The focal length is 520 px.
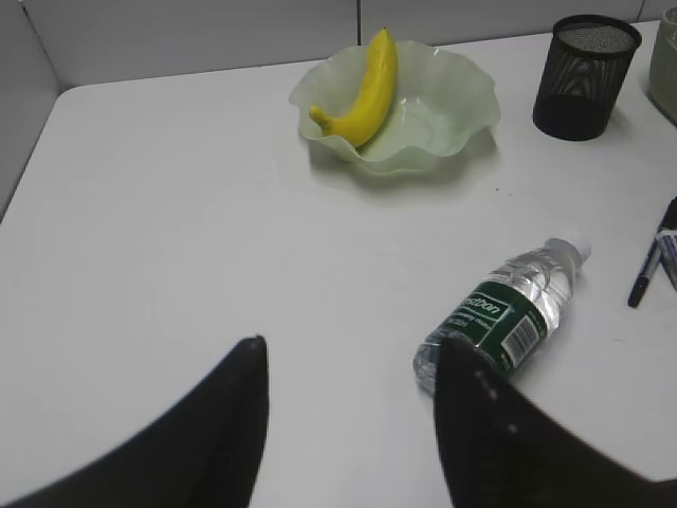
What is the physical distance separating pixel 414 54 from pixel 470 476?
22.19 inches

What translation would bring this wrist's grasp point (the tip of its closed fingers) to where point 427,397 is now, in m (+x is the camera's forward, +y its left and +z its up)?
(0.249, -0.060, -0.080)

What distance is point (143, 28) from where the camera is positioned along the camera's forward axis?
0.639 meters

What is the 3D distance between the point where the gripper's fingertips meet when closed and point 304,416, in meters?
0.262

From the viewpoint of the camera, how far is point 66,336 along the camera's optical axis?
418 millimetres

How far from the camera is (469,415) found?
92 millimetres

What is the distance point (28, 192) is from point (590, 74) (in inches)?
22.49

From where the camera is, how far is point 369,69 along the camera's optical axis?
582mm

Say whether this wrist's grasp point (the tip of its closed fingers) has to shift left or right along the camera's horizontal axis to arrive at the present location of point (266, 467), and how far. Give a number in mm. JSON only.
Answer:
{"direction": "left", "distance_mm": 50}

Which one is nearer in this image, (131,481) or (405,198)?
(131,481)

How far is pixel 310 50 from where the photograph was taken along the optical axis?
27.15 inches

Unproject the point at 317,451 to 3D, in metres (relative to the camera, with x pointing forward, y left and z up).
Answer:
(0.347, 0.014, -0.144)

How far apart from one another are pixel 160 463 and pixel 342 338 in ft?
1.112

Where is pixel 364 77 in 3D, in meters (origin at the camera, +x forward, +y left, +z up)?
(0.584, -0.028, 0.175)

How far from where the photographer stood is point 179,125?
60.8cm

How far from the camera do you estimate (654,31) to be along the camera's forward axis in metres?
0.699

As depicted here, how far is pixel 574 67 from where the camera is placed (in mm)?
503

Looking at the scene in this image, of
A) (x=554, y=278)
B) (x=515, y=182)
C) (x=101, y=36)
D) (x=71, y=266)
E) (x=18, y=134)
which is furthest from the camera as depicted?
(x=101, y=36)

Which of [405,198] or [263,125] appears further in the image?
[263,125]

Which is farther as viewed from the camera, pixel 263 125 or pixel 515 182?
pixel 263 125

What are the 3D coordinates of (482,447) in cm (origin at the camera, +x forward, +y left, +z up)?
(8.5, -2.3, -3.5)

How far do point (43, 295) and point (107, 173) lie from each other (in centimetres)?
15.9

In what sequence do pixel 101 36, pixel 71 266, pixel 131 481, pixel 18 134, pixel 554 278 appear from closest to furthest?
pixel 131 481, pixel 554 278, pixel 71 266, pixel 18 134, pixel 101 36

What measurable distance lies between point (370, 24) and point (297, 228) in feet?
1.103

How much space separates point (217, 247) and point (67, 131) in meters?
0.277

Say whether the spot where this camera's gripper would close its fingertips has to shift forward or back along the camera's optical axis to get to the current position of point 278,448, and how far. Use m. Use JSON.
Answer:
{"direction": "forward", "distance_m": 0.230}

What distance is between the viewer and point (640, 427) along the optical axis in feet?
1.145
